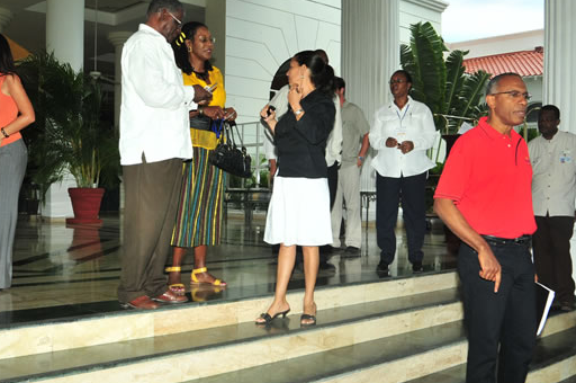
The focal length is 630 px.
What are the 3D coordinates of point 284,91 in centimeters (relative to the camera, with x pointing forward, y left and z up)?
(496, 3, 78)

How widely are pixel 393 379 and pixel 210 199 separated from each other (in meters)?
1.71

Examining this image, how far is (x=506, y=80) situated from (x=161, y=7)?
1.99 metres

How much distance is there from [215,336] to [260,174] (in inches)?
372

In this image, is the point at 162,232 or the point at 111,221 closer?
the point at 162,232

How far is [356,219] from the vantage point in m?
6.76

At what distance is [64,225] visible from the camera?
10.1 metres

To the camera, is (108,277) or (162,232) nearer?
(162,232)

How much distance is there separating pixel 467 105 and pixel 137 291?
12800 millimetres

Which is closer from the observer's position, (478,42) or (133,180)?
(133,180)

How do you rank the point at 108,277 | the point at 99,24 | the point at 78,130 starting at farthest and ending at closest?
1. the point at 99,24
2. the point at 78,130
3. the point at 108,277

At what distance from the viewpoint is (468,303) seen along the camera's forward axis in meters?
2.94

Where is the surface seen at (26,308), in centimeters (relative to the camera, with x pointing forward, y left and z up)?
(352, 149, -66)

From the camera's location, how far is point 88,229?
30.8 feet

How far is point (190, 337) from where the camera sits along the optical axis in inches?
137

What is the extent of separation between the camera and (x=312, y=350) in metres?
3.78

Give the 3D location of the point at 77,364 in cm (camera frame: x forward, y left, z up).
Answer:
(290, 99, -81)

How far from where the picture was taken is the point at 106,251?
6.60 metres

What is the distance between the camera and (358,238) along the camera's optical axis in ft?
22.2

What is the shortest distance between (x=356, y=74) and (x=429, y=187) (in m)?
2.17

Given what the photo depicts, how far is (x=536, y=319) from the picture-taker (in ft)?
9.81

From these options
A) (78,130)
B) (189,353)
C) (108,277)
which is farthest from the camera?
(78,130)

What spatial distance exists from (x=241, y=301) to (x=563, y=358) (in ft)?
7.72
